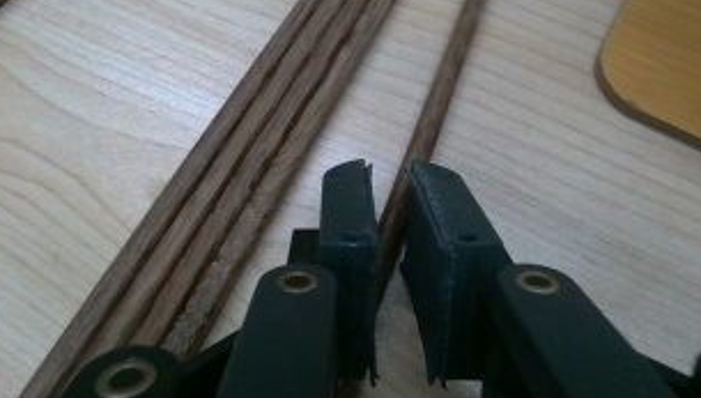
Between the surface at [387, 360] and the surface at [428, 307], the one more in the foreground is the surface at [428, 307].
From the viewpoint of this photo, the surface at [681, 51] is 12.2 centimetres away.
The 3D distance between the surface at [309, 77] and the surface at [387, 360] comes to 6.8 centimetres.
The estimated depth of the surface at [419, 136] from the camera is 12.0 centimetres.
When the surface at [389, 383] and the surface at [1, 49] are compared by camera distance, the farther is the surface at [1, 49].
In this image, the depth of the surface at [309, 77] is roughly 12.1 centimetres.
